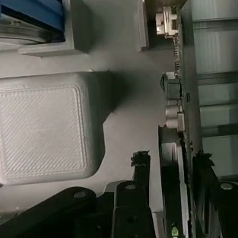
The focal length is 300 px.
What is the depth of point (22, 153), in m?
0.077
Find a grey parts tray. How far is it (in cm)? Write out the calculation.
Location: (51, 126)
Edges: (45, 74), (55, 181)
Size in the image = √((55 - 45)² + (181 - 74)²) = 107 px
Real size ≈ 2.8 cm
Distance = focal length × real size / size in the image = 300 × 2.8 / 107 = 7.9 cm
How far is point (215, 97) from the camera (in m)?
0.226
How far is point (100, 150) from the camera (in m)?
0.084
